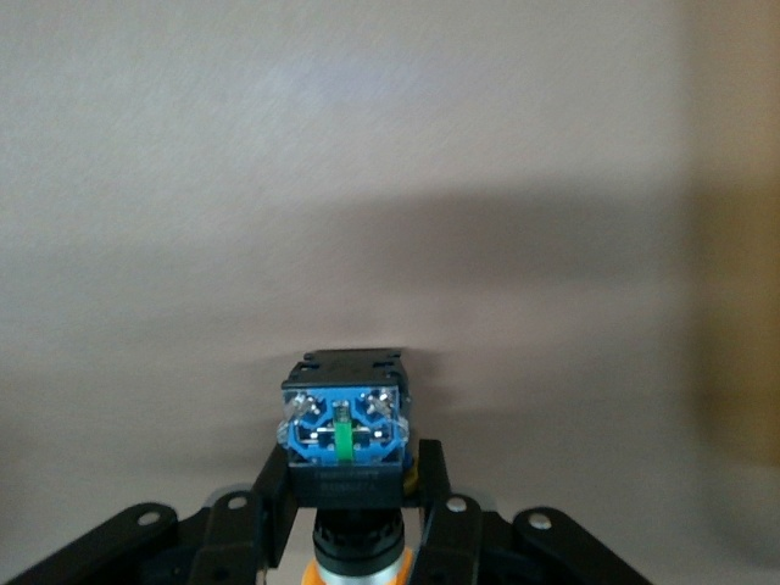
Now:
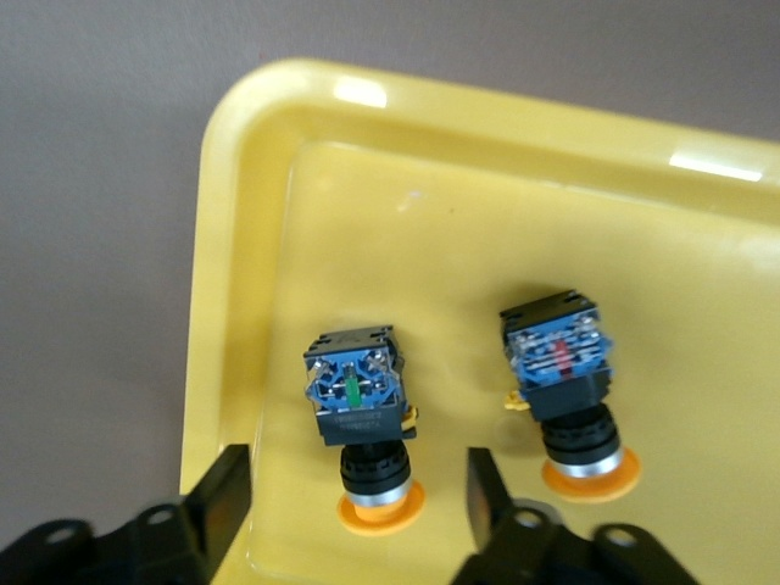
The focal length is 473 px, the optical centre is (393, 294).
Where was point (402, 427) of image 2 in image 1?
moved
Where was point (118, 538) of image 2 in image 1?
on the gripper
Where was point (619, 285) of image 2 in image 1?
out of view
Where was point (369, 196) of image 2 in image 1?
out of view
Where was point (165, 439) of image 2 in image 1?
[684, 342]
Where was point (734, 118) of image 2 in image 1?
out of view
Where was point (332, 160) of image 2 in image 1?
out of view
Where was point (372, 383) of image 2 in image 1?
moved
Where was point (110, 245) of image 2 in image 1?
[562, 64]
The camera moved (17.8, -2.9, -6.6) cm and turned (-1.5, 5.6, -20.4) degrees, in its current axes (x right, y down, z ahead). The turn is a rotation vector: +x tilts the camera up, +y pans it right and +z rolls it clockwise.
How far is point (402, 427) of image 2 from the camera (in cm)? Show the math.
Same point in image 1: it moved, so can't triangulate
Depth by eye ~ 18.4 cm
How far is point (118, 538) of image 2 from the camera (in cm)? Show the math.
Same point in image 1: it moves with the camera, so can't triangulate
Depth by eye ~ 10.9 cm
